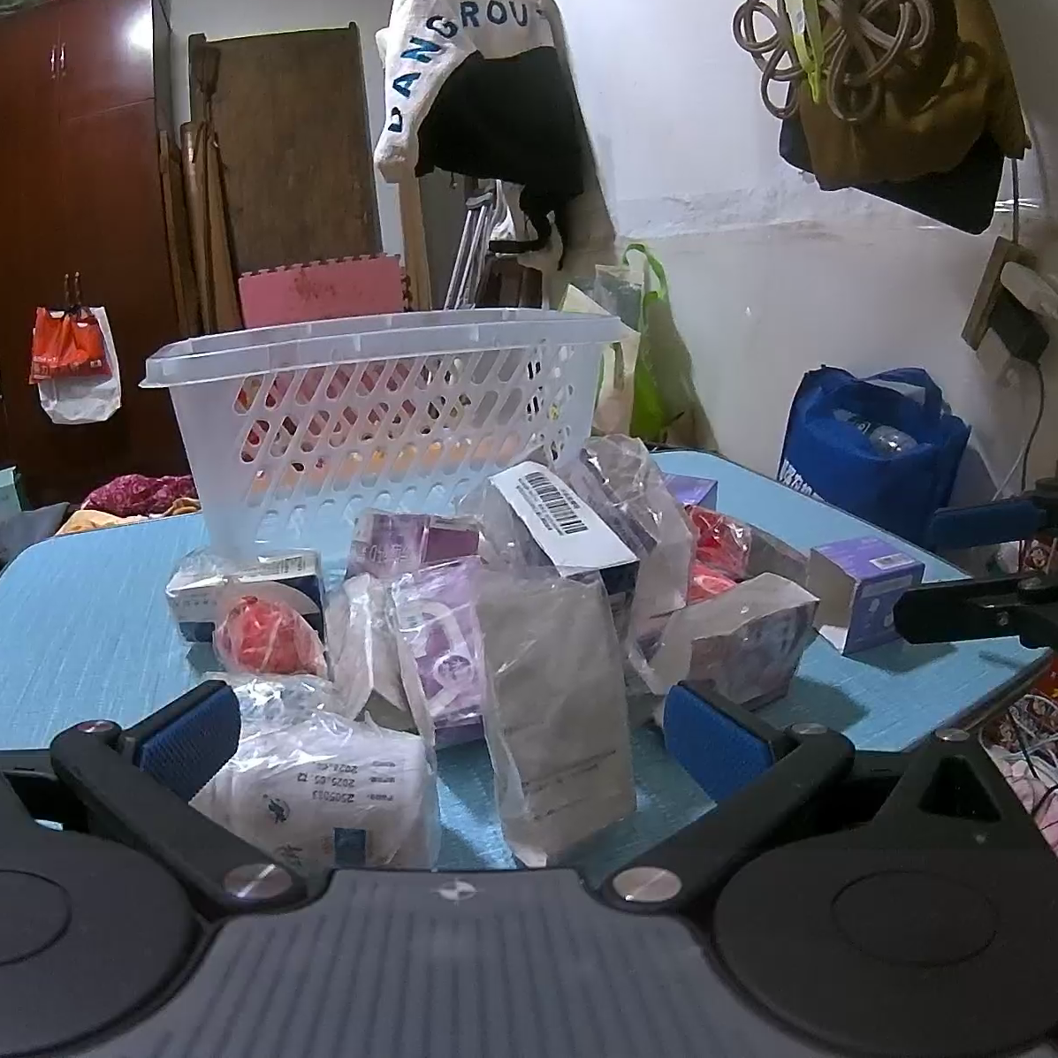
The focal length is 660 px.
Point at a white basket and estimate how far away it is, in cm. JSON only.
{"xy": [378, 422], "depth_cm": 35.4}
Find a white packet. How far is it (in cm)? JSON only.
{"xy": [325, 792], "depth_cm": 15.3}
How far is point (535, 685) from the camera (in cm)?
17.1
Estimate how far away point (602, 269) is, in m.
1.241
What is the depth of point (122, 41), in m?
1.717
